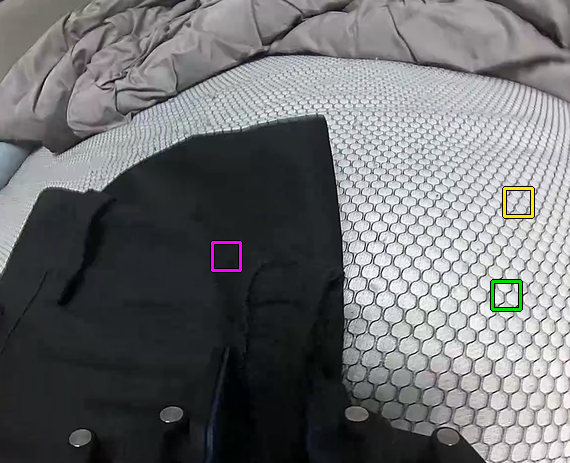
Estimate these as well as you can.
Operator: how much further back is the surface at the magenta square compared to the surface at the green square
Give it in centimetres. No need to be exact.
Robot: Around 5 cm, I think.
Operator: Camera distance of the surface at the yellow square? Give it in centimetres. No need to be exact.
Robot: Looks like 13 cm.
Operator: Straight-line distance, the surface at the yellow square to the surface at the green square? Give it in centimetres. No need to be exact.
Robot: About 7 cm, straight-line.
